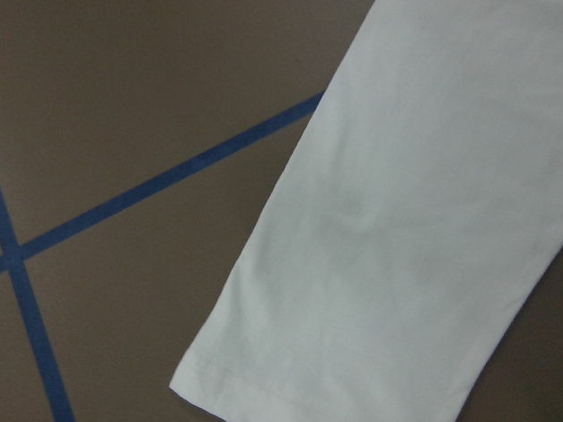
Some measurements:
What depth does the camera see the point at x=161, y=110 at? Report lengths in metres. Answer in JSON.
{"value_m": 0.263}

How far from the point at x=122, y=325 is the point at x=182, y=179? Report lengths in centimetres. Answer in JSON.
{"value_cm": 8.9}

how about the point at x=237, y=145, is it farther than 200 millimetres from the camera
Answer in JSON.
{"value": true}

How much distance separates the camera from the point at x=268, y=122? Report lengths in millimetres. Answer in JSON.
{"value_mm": 256}

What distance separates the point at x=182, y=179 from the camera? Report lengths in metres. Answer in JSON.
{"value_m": 0.249}

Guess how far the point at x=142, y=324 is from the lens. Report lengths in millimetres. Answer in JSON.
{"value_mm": 226}

